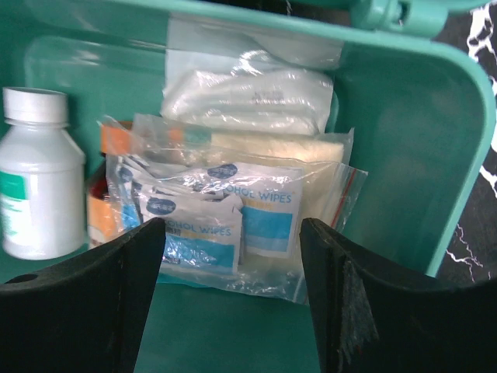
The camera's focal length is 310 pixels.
### Would the white bottle near column 35, row 186 have to shift right in the image to move horizontally toward the wrapped gauze pack?
Yes.

### Would nudging the wrapped gauze pack leftward in the camera's view give it more room from the white bottle near column 35, row 186?
No.

